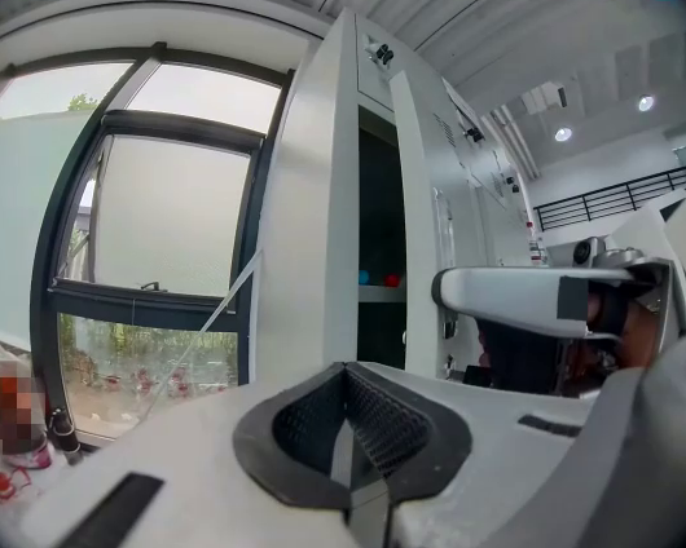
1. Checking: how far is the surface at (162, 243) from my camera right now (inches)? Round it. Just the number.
26
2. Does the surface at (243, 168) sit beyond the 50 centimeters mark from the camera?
Yes.
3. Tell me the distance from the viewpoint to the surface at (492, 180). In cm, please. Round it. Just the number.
43
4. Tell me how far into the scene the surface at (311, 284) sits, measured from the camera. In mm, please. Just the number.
164
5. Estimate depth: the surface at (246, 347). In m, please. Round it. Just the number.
0.68
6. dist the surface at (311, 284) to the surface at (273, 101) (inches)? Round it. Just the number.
52
